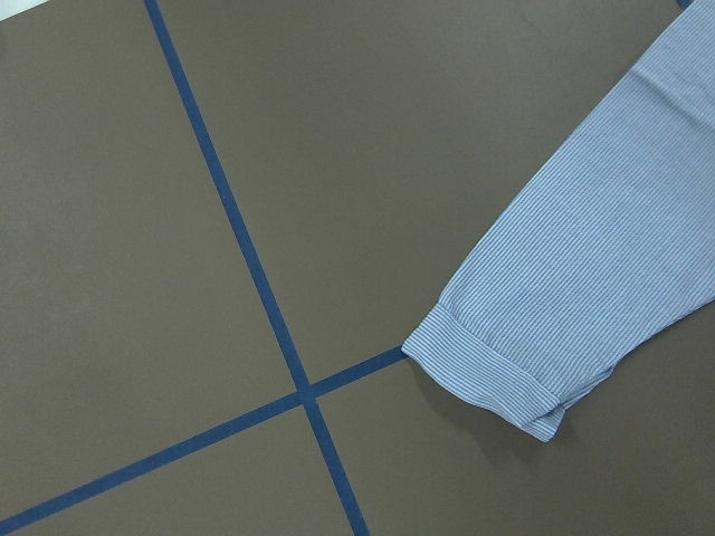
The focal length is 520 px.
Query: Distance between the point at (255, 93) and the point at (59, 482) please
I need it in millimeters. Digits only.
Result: 329
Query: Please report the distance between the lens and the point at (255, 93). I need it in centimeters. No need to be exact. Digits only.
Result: 42
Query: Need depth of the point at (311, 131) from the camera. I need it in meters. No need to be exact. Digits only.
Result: 0.41
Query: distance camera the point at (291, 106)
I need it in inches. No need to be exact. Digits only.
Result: 17
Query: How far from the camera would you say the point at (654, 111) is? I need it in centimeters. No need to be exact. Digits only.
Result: 40
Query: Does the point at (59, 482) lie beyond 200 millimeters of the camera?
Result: yes
